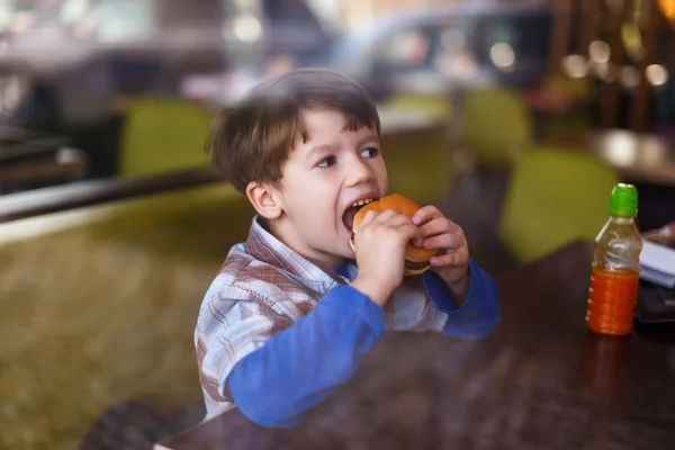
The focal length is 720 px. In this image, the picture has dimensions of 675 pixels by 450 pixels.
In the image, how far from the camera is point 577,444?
750mm

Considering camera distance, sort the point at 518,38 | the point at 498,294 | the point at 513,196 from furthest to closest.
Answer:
the point at 518,38 → the point at 513,196 → the point at 498,294

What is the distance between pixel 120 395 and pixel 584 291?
91 cm

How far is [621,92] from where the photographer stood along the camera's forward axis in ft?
17.9

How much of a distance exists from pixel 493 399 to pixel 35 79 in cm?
222

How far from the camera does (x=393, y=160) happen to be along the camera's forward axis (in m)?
0.86

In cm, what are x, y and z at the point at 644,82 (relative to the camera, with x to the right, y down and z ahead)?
(224, -104, 525)

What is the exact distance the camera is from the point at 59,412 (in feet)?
4.74

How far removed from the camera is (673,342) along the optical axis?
101 cm

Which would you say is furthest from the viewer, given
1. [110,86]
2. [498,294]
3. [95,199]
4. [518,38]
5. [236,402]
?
[518,38]

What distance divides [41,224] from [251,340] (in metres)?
0.97

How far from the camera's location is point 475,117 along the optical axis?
4527 millimetres

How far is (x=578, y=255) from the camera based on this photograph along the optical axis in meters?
1.33

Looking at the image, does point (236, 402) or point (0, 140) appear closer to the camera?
point (236, 402)

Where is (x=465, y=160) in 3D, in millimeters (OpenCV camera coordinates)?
(758, -384, 4254)

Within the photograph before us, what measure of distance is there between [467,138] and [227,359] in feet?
13.2

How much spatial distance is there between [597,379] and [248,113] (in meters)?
0.55

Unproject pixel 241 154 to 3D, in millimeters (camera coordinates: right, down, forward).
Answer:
(-92, -67, 685)

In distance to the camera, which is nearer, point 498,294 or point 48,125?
point 498,294

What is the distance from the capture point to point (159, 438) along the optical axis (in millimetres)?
970

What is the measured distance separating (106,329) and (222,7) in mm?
1484

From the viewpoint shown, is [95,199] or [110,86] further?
[110,86]

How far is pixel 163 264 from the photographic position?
1765 mm
